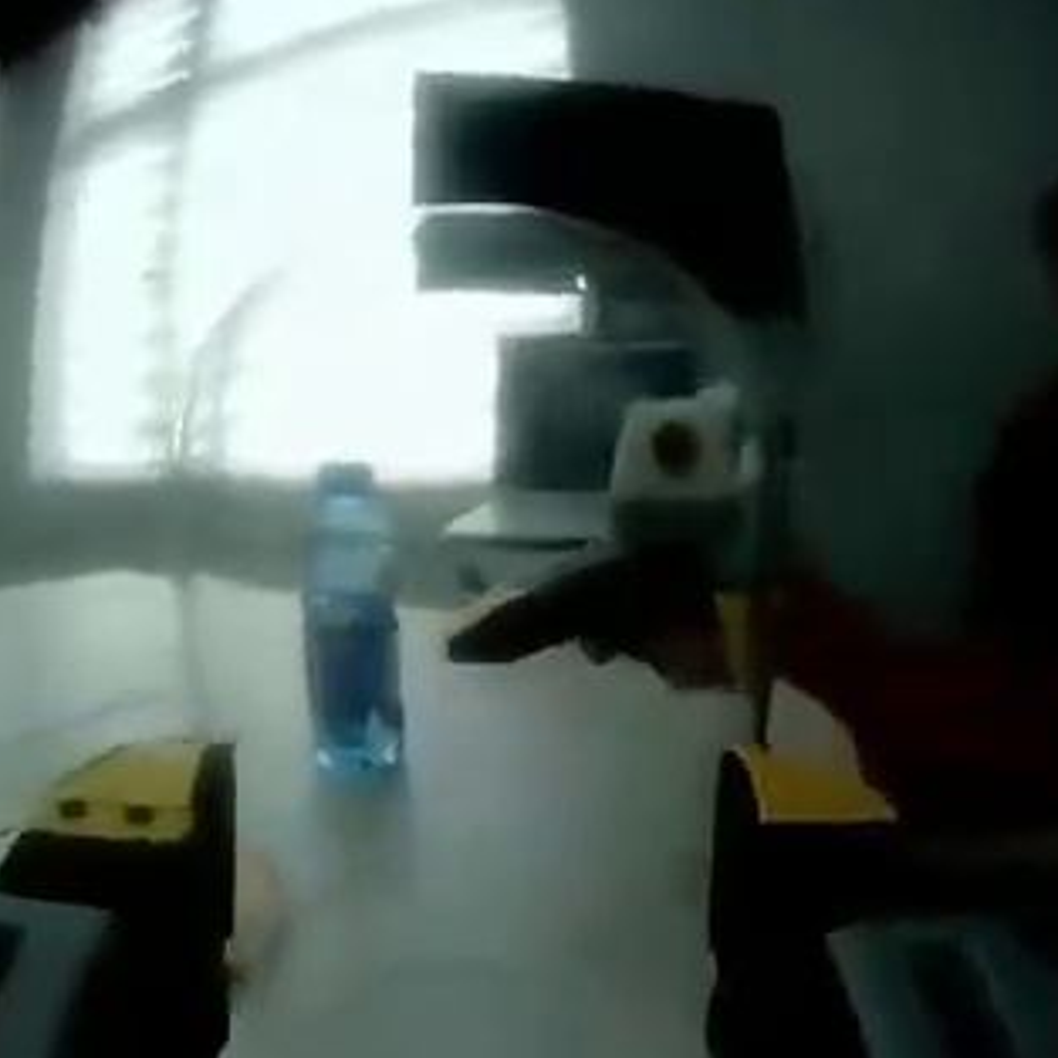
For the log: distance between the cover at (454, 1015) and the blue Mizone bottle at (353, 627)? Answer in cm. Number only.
26.4

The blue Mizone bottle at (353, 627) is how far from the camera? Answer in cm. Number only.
44.3

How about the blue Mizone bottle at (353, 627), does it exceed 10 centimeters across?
No.

